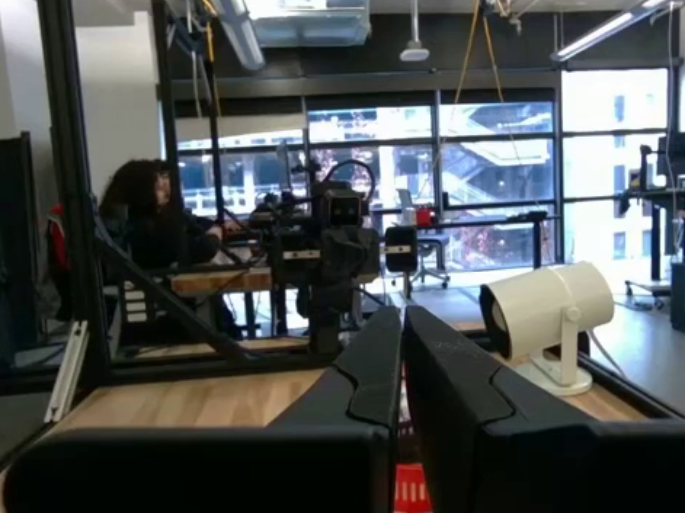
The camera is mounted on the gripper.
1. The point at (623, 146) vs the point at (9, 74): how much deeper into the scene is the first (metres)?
The distance from the camera to the point at (623, 146) exceeds that to the point at (9, 74) by 1.22 metres.
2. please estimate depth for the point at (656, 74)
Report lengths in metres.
The camera sees the point at (656, 74) at a depth of 4.38 metres.
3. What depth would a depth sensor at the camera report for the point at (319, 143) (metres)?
From where the picture was taken, the point at (319, 143) is about 4.41 metres away.
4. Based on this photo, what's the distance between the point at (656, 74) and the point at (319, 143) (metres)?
The segment joining the point at (656, 74) and the point at (319, 143) has a length of 3.32 metres.
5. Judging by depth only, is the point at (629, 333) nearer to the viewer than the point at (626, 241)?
Yes
